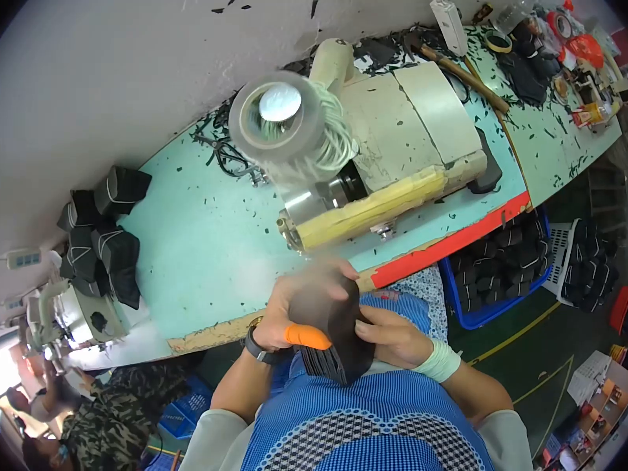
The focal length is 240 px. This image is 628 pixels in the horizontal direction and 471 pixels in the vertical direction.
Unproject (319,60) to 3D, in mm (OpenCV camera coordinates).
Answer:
(5, -199, 223)

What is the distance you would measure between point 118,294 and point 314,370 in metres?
0.640

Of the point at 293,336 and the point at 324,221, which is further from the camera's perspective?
the point at 324,221

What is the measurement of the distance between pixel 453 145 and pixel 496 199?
0.843 ft

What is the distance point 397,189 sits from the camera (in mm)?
333

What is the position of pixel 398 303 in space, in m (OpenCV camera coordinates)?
(0.161, 0.128, 0.426)

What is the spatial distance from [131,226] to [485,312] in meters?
1.529

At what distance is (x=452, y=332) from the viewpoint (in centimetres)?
118.1

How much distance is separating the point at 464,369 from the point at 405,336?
133 millimetres

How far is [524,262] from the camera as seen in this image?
2.645 feet

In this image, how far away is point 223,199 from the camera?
52.4cm

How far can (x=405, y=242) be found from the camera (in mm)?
482

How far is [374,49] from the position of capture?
0.432m

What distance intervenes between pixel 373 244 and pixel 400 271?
0.084 m

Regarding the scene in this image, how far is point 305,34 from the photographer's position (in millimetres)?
364

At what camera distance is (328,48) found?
21.8cm

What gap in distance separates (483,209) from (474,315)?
0.828 metres

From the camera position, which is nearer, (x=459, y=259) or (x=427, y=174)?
(x=427, y=174)

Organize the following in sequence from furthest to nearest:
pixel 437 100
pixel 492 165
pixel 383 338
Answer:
pixel 492 165, pixel 437 100, pixel 383 338

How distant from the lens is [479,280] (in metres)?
0.969

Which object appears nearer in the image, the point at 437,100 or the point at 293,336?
the point at 293,336

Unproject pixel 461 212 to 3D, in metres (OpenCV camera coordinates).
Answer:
(0.325, -0.051, 0.461)

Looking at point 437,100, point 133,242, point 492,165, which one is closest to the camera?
point 437,100
